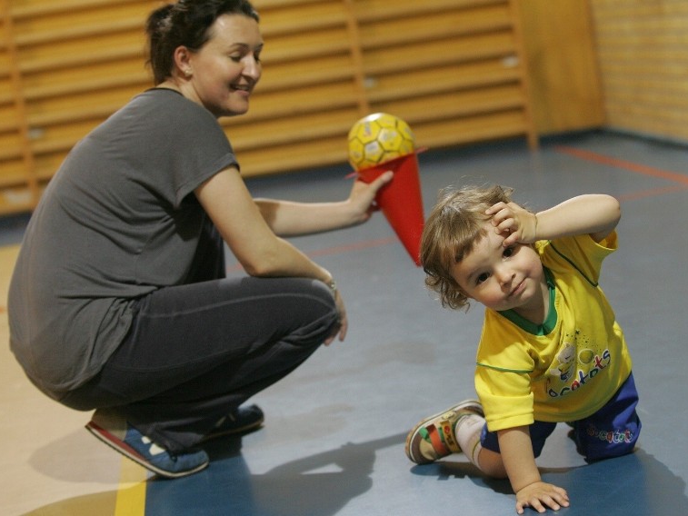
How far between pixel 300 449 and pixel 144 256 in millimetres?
659

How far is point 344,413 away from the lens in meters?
2.72

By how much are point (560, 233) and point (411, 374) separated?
1080mm

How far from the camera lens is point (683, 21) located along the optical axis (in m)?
5.97

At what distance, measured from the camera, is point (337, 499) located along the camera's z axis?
7.25 feet

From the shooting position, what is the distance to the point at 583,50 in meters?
7.57

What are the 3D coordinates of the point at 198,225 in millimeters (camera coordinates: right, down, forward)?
(-366, -81, 2414)

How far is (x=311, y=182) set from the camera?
24.1 ft

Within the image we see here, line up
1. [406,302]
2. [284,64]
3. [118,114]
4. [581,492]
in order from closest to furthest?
1. [581,492]
2. [118,114]
3. [406,302]
4. [284,64]

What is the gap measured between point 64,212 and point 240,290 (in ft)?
1.53

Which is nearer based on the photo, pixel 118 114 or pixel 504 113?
pixel 118 114

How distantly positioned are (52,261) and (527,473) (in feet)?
3.95

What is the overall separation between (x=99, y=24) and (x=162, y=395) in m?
5.34

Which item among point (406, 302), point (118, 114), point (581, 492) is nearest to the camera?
point (581, 492)

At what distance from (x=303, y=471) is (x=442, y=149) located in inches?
215

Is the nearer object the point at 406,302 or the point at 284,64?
the point at 406,302

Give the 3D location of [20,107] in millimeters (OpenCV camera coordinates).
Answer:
(-2422, -1126, 7181)

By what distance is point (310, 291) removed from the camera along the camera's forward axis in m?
2.44

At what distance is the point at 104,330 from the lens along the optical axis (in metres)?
2.27

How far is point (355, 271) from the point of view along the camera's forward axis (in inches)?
171

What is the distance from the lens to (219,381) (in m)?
2.45

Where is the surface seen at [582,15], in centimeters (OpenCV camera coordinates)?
(186, -190, 754)
